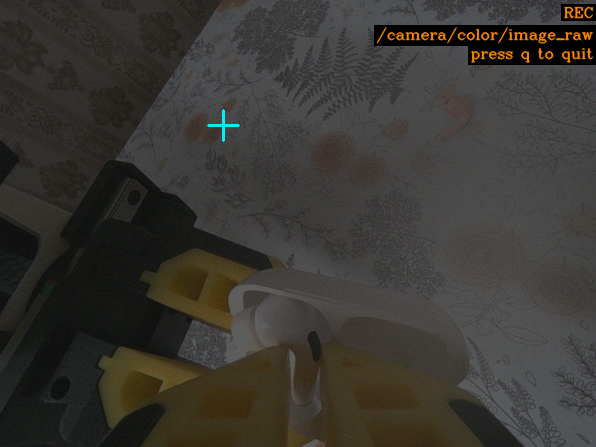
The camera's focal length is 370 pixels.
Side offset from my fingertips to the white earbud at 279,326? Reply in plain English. The left/right gap between the gripper fingers and the white earbud at 279,326 measures 0.006 m left.
